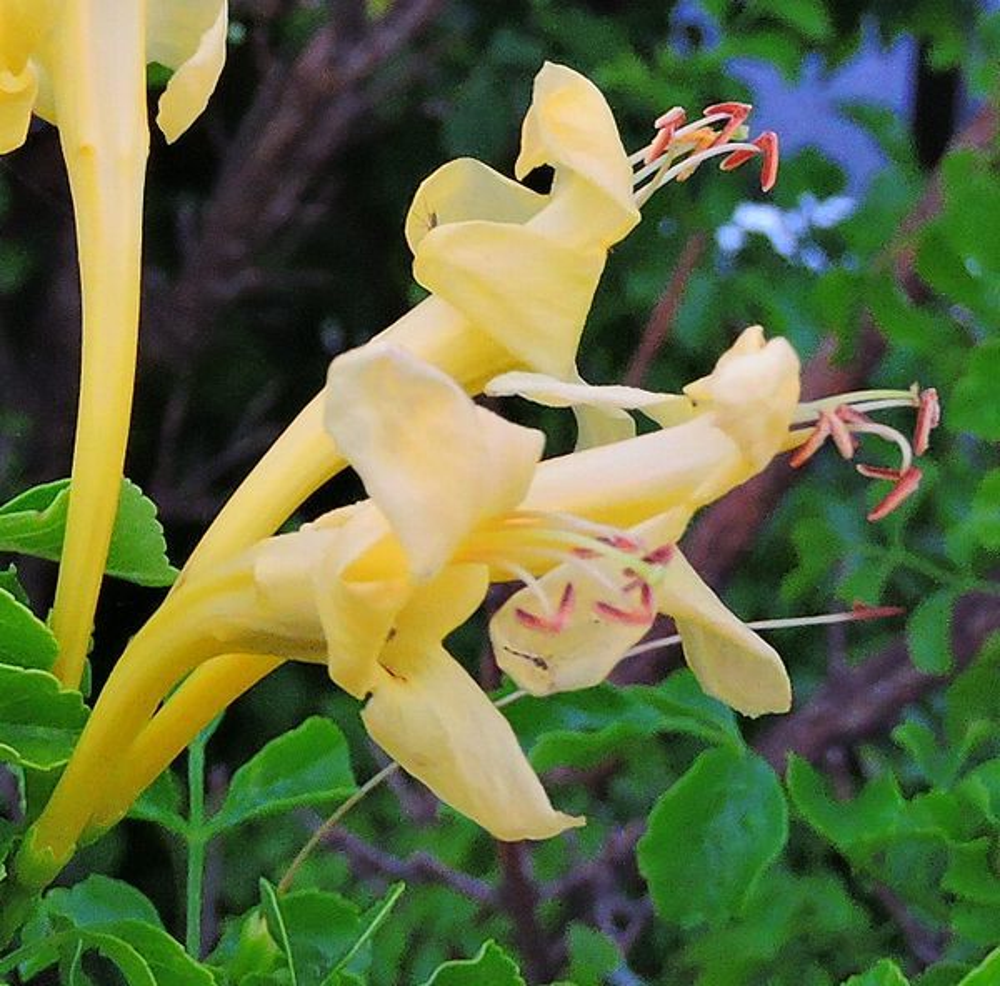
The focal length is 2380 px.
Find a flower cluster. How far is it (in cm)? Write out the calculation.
Position in the image: (470, 498)
Edge pixels: (37, 885), (770, 139)
Size in pixels = √((770 − 37)² + (885 − 139)²) = 1046 px
Actual size ≈ 5.8 cm
Distance = focal length × actual size ÷ size in pixels = 2380 × 5.8 ÷ 1046 = 13.2 cm
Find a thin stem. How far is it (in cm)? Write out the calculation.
Position in the image: (349, 806)
Edge pixels: (279, 883), (519, 690)
Size in pixels = √((519 − 279)² + (883 − 690)²) = 308 px
Actual size ≈ 2.1 cm
Distance = focal length × actual size ÷ size in pixels = 2380 × 2.1 ÷ 308 = 16.2 cm
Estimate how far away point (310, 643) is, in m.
0.131
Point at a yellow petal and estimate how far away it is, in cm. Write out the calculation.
Position in the image: (425, 450)
Edge pixels: (339, 357), (487, 517)
Size in pixels = √((487 − 339)² + (517 − 357)²) = 218 px
Actual size ≈ 1.1 cm
Distance = focal length × actual size ÷ size in pixels = 2380 × 1.1 ÷ 218 = 12.0 cm
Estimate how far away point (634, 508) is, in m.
0.132
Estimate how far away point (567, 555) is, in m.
0.130
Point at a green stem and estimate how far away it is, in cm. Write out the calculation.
Position in the image: (195, 843)
Edge pixels: (194, 958), (202, 730)
Size in pixels = √((202 − 194)² + (958 − 730)²) = 228 px
Actual size ≈ 1.7 cm
Distance = focal length × actual size ÷ size in pixels = 2380 × 1.7 ÷ 228 = 17.7 cm
